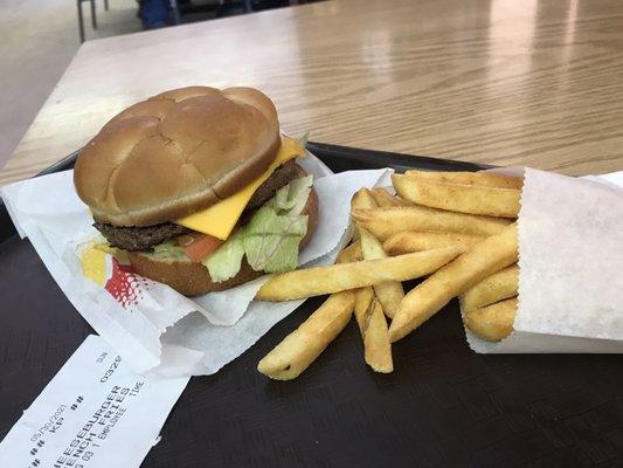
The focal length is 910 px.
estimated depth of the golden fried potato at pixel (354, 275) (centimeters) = 43.6
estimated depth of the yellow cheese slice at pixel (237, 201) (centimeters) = 45.7
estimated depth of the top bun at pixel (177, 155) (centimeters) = 44.7
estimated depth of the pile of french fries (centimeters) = 43.5
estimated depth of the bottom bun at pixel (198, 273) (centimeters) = 46.4
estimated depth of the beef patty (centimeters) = 46.0
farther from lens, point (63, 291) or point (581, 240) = point (63, 291)
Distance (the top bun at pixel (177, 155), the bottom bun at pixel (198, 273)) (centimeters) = 6.2
